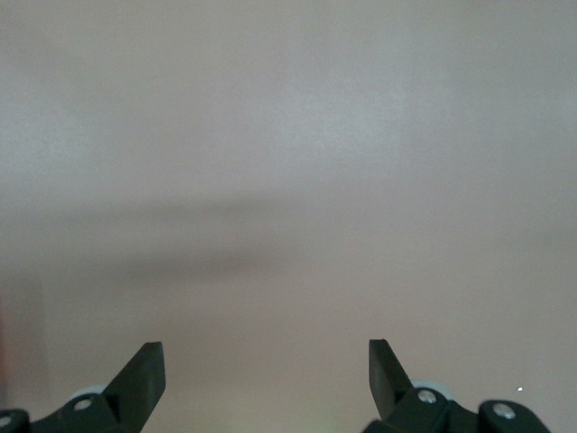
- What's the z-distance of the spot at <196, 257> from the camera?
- Measured from the camera, the spot at <196, 257> is 24.6 inches away.
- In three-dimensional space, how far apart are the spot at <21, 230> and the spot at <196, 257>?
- The actual distance between the spot at <21, 230> and the spot at <196, 257> is close to 12.1 inches.
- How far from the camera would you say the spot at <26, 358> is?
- The spot at <26, 358> appears at a camera distance of 25.6 inches.
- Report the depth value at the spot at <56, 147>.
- Relative to the camera, the spot at <56, 147> sits at a depth of 22.9 inches.
